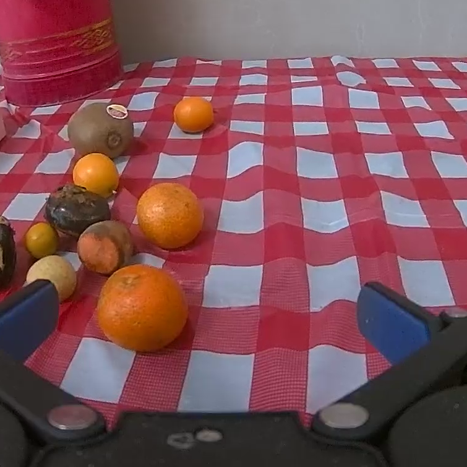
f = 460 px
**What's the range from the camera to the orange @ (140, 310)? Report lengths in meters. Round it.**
0.20 m

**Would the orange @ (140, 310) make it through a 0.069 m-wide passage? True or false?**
True

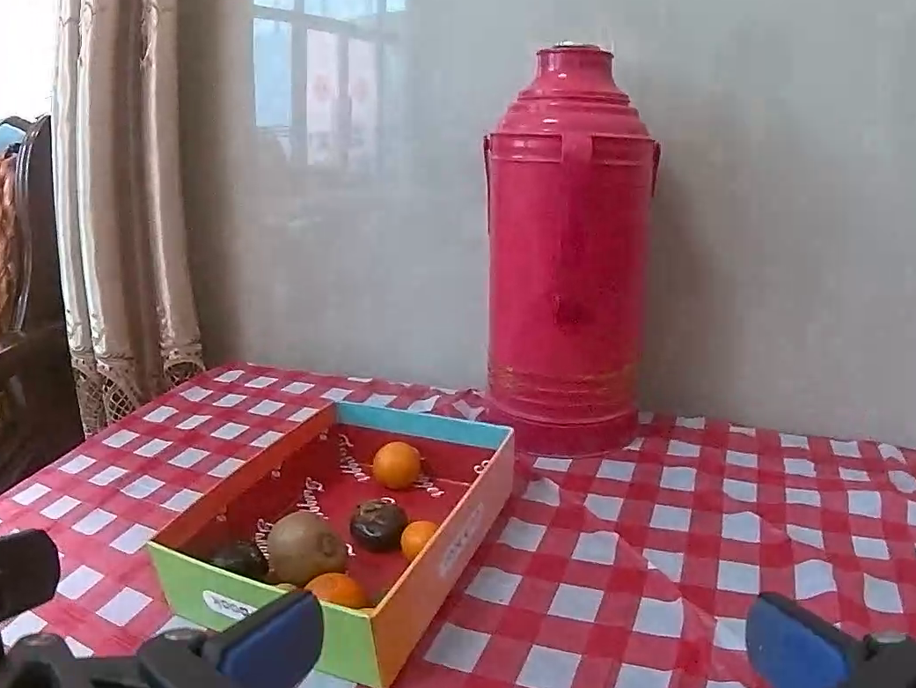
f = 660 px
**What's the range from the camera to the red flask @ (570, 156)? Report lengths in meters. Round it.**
0.46 m

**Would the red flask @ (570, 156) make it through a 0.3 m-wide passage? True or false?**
True

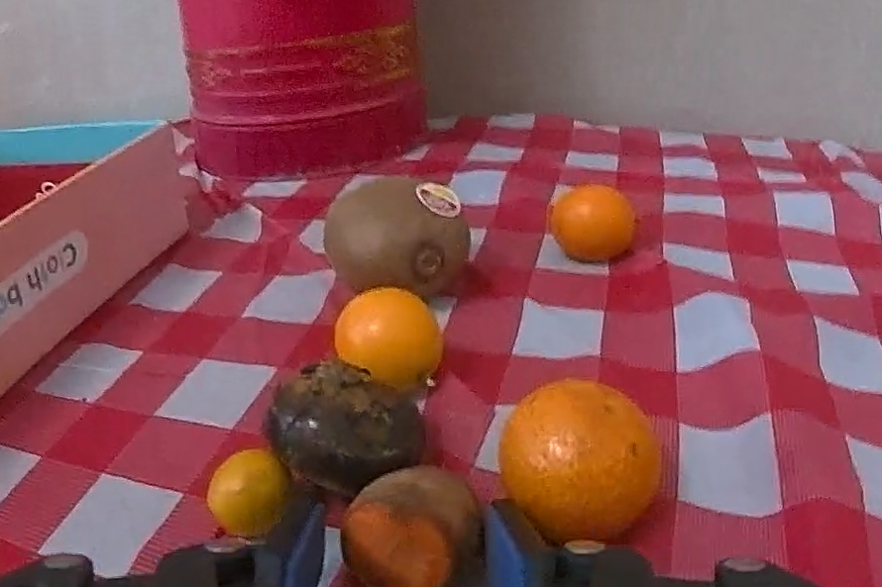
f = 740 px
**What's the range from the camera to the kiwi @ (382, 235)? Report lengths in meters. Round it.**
0.27 m

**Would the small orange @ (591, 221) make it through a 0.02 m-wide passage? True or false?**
False

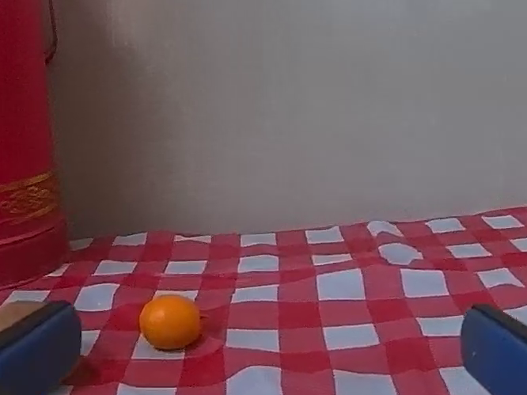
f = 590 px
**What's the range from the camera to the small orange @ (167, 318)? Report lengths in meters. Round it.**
0.32 m

